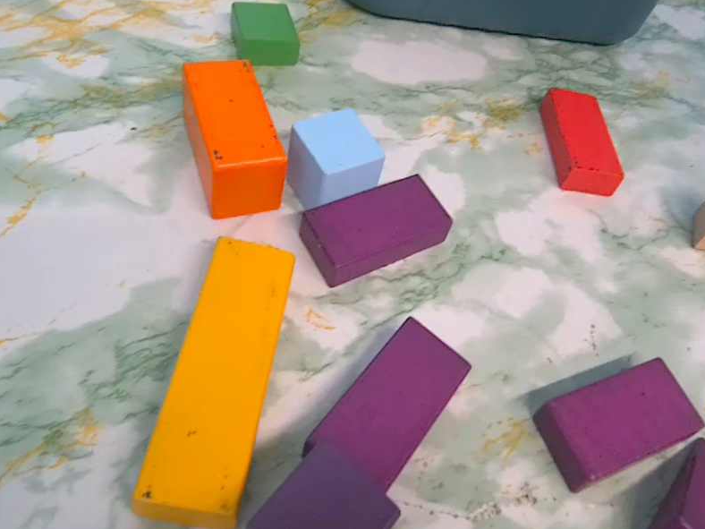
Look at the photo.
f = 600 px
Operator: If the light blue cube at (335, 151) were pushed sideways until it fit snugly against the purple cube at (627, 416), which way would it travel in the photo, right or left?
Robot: Right.
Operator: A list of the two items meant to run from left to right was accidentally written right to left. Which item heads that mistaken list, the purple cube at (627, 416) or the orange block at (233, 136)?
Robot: The purple cube.
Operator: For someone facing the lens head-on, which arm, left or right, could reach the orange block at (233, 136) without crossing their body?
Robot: Right.
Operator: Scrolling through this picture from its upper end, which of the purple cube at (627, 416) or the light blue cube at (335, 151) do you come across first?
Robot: The light blue cube.
